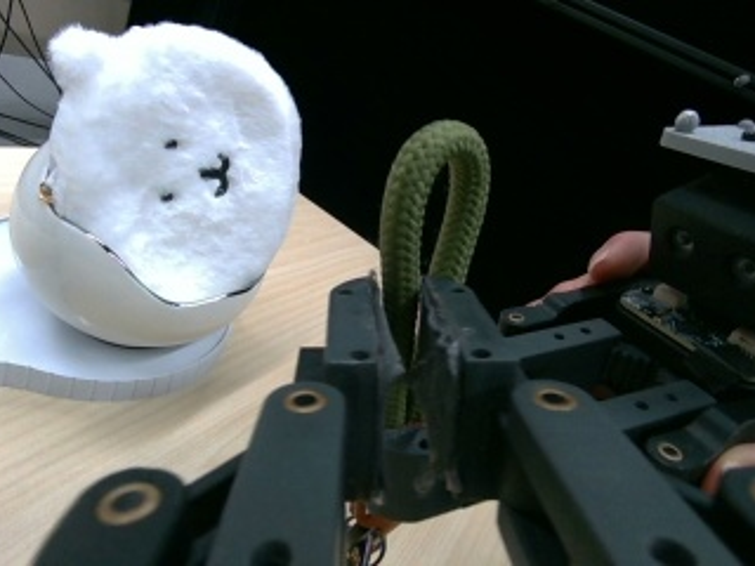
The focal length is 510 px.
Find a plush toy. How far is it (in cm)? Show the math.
Pixel: (173, 145)
Opposite edges: (50, 162), (298, 162)
Size in the image = 298 - 50 = 248 px
Actual size ~ 12.3 cm
Depth = focal length * actual size / size in the image = 510 * 12.3 / 248 = 25.3 cm
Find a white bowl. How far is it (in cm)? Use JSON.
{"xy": [83, 281], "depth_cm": 23.5}
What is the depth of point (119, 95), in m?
0.230
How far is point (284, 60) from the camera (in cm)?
116.3
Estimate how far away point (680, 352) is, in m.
0.145
